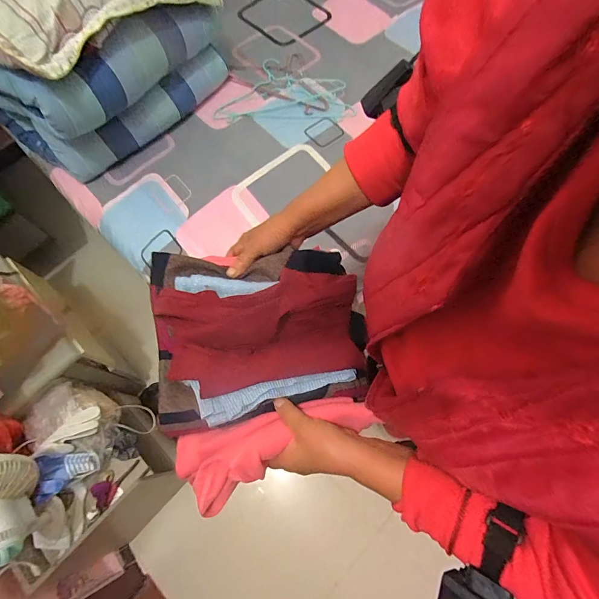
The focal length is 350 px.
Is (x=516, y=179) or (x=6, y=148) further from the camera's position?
(x=6, y=148)

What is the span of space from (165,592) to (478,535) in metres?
1.233

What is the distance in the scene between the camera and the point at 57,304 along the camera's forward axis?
1.116 metres

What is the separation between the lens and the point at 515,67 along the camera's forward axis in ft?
0.563

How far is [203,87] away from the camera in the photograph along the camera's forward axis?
1130mm

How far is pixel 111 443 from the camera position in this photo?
2.950ft

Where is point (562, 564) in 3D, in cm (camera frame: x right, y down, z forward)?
(19.8, 20.0, 26.3)

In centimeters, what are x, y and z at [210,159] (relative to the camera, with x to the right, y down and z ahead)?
(-26.8, -42.1, 105.1)

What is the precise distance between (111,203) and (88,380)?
1.684ft

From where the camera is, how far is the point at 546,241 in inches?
7.24

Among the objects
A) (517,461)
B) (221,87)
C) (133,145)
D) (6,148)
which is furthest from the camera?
(6,148)

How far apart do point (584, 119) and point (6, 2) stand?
108.8 cm

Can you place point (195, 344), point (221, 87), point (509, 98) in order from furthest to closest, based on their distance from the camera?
1. point (221, 87)
2. point (195, 344)
3. point (509, 98)

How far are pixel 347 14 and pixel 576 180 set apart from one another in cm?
150.9

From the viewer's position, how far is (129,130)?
39.63 inches

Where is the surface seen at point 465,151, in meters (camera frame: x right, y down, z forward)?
(0.098, -0.087, 0.205)

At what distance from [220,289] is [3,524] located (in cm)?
64.4

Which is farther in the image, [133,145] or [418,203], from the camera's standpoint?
[133,145]

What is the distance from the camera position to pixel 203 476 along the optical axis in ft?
1.323

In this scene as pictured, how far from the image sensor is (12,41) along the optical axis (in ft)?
2.410

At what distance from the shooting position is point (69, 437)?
0.834 metres

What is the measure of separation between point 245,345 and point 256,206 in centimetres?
64.1

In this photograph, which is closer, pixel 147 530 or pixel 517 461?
pixel 517 461
